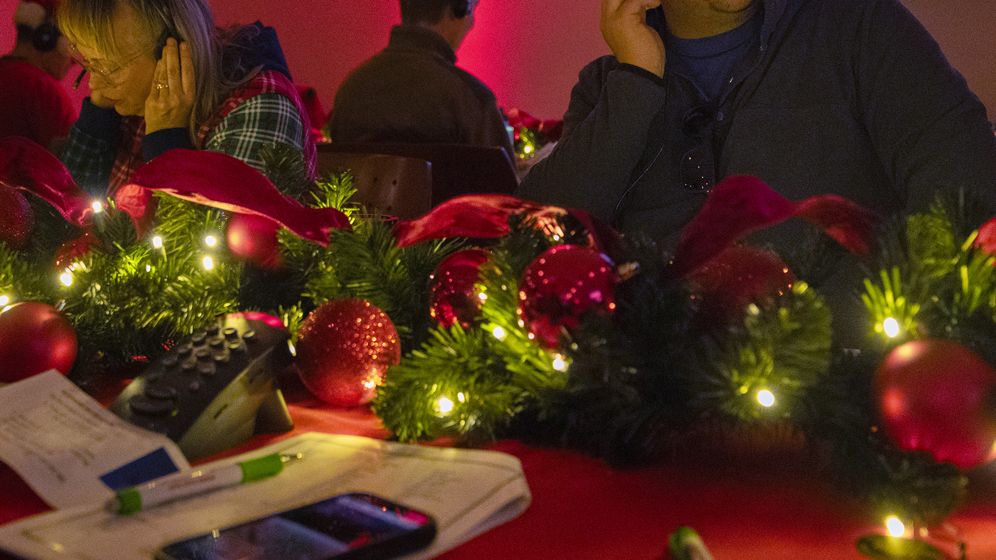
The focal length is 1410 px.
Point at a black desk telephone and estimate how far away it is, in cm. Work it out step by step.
Position in the image: (214, 387)
Edges: (131, 422), (293, 351)
Size in the image = sqrt((293 - 131)**2 + (422 - 351)**2) = 177 px
True size ~ 13.8 cm
Depth = focal length * true size / size in the image = 1410 * 13.8 / 177 = 109.9 cm
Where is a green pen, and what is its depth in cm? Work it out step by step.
Position in the image: (195, 483)
Edges: (104, 505), (304, 455)
Size in the image = sqrt((304 - 104)**2 + (505 - 455)**2) = 206 px
True size ~ 14.2 cm
Depth = focal length * true size / size in the image = 1410 * 14.2 / 206 = 97.2 cm
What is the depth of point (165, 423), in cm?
106.0
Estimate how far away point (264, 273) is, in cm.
136.8
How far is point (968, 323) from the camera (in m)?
0.96
